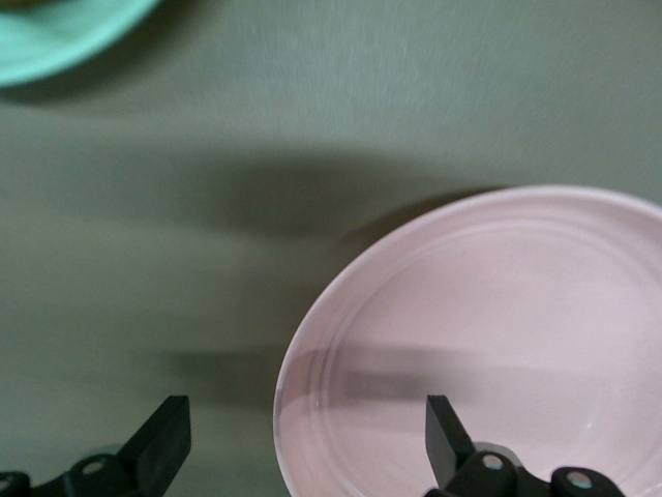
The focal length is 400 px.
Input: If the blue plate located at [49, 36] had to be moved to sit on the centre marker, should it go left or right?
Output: right
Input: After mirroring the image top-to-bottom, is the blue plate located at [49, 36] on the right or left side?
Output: left
